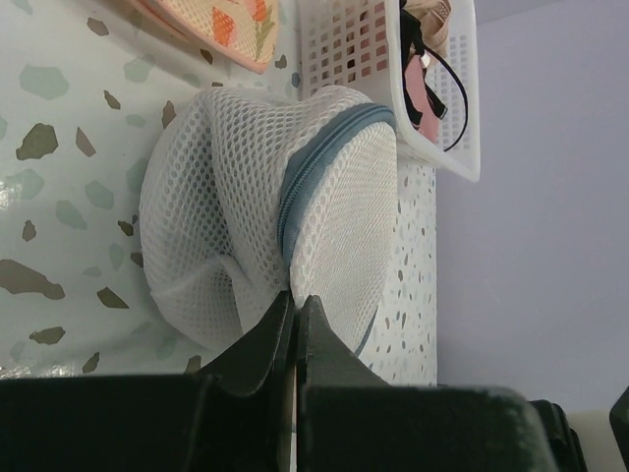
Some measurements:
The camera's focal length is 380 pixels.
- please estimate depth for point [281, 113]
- approx. 15.0 centimetres
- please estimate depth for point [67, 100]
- approx. 17.5 centimetres
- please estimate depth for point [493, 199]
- approx. 73.6 centimetres
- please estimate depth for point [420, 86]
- approx. 49.3 centimetres
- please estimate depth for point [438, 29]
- approx. 46.1 centimetres
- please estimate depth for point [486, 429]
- approx. 3.1 centimetres
